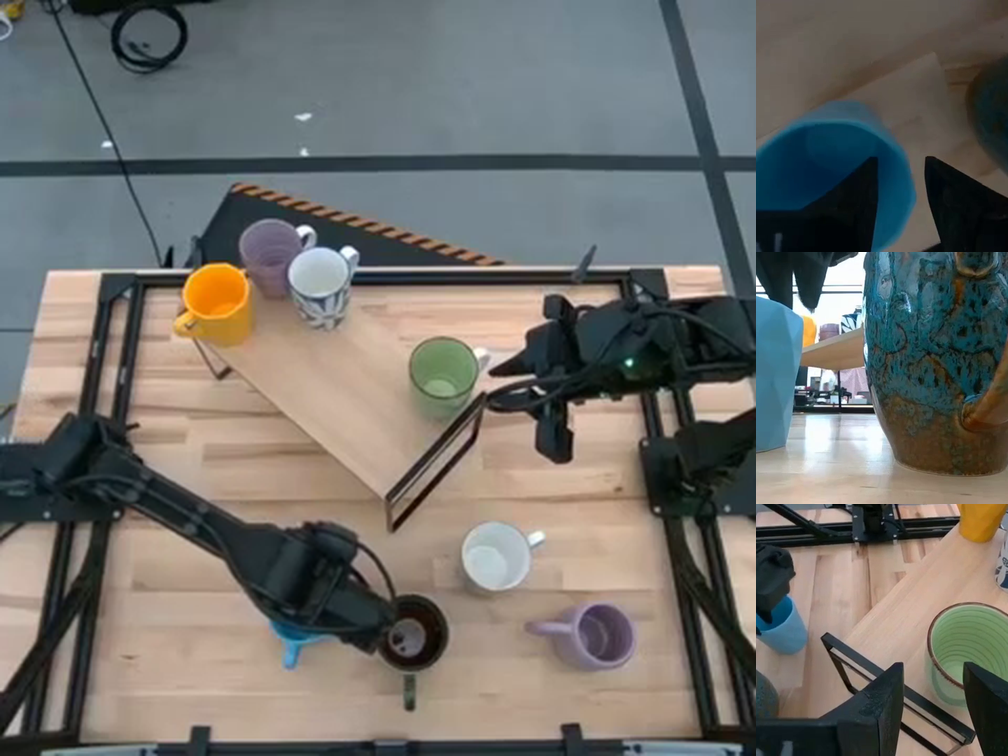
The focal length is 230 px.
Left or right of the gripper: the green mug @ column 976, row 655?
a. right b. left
a.
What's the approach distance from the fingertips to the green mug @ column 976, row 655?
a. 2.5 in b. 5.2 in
b.
